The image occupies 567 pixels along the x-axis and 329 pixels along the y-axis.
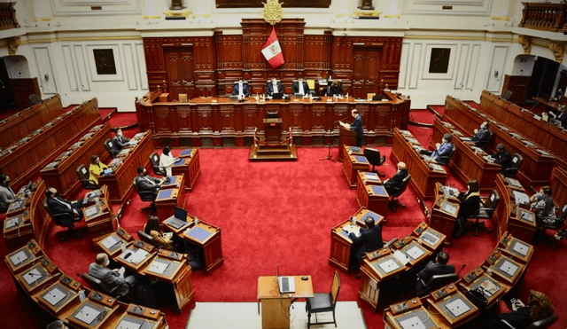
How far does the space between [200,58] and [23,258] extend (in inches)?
405

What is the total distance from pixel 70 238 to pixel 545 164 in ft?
34.8

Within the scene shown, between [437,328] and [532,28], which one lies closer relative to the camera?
[437,328]

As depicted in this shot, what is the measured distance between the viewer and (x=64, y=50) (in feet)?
49.6

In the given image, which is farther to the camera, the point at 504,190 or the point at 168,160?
the point at 168,160

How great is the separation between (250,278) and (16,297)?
3802mm

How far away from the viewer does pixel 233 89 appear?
46.6 ft

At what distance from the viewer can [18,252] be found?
20.8ft

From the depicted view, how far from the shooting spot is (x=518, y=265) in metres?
5.86

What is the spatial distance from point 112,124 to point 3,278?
8471 mm

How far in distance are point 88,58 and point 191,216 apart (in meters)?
11.0

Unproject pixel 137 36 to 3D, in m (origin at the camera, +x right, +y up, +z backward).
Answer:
(-5.58, 4.89, -14.95)

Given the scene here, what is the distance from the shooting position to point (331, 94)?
45.2 ft

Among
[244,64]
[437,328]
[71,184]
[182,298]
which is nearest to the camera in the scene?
[437,328]

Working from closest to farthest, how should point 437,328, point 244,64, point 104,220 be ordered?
point 437,328 → point 104,220 → point 244,64

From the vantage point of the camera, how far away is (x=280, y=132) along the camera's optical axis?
11695mm

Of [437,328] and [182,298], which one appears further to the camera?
[182,298]

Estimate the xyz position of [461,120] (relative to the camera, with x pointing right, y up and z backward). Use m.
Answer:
(5.85, 1.46, -12.86)

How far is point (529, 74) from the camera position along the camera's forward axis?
49.1ft

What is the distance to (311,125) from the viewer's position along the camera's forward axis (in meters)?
12.5

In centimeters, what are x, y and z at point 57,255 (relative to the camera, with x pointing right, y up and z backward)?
(-432, -174, -746)

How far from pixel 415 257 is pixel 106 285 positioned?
4792mm

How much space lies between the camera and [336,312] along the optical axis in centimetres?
618
